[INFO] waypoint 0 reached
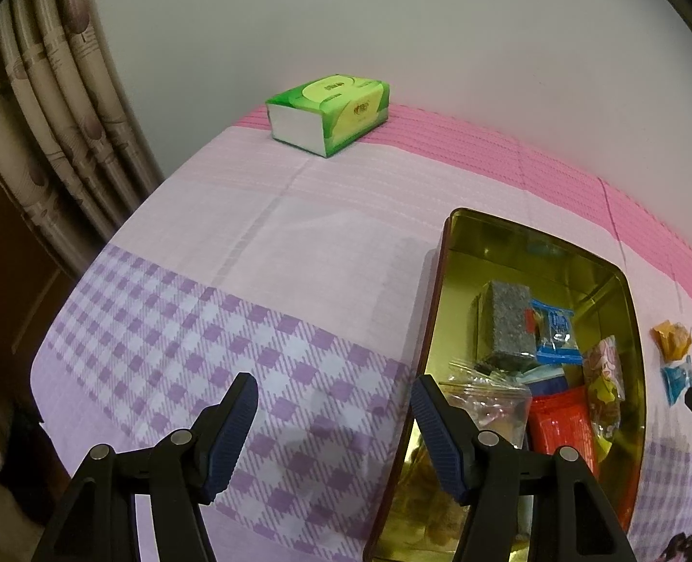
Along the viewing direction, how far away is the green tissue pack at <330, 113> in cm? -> 27.9cm
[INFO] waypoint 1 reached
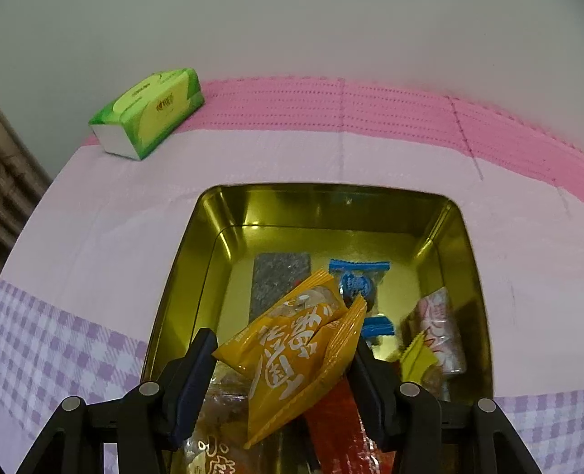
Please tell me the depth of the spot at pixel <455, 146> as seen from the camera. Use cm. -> 26.7cm
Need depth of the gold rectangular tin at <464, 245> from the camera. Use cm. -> 14.5cm
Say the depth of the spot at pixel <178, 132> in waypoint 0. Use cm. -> 63.0cm
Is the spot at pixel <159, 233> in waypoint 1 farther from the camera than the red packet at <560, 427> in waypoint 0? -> yep
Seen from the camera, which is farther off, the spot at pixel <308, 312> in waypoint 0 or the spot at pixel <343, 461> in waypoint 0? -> the spot at pixel <308, 312> in waypoint 0
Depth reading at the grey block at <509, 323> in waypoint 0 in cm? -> 17.2cm
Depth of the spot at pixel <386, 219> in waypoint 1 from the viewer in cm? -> 19.2cm
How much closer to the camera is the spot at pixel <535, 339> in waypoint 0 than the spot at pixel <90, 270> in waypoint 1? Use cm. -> 4.0cm
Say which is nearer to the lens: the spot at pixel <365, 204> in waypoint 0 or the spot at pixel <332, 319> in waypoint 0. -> the spot at pixel <332, 319> in waypoint 0
